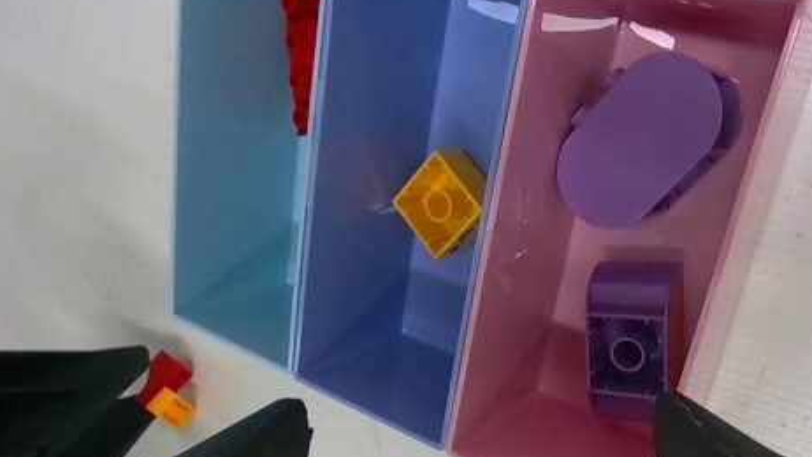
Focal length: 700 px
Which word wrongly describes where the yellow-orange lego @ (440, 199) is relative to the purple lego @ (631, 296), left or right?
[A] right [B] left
A
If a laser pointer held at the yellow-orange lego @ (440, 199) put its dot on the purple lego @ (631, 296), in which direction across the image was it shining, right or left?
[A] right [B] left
A
